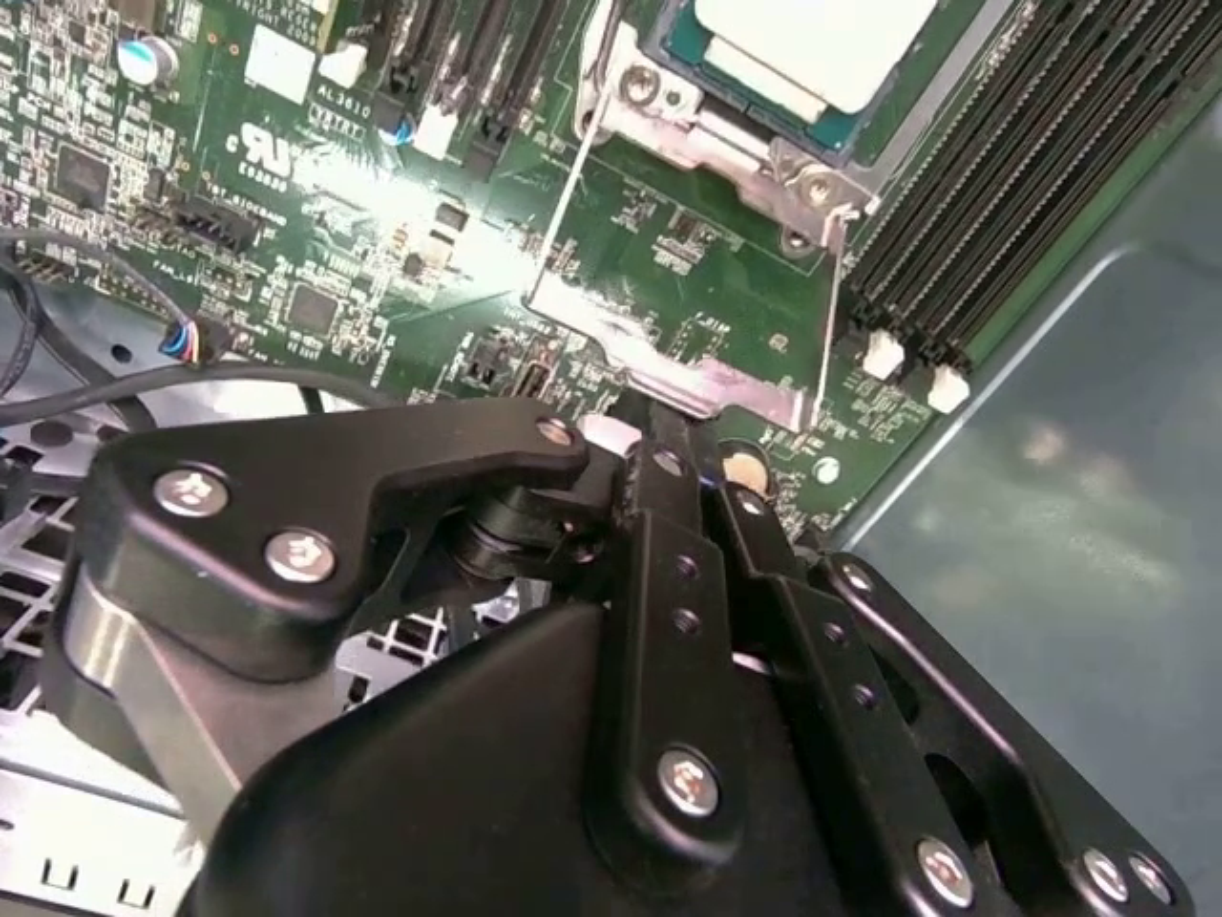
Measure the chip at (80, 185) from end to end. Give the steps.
Actual size ≈ 1.3 cm
Edge pixels: (77, 204), (87, 153)
Size in the image = sqrt((87 - 77)^2 + (204 - 153)^2) = 52 px
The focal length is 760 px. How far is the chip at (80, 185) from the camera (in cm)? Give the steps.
Distance from the camera = focal length * actual size / size in the image = 760 * 1.3 / 52 = 19.0 cm
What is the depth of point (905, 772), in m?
0.076
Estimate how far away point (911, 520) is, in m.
0.209
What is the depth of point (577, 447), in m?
0.113
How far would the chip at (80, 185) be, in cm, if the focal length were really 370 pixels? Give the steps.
Distance from the camera = focal length * actual size / size in the image = 370 * 1.3 / 52 = 9.2 cm
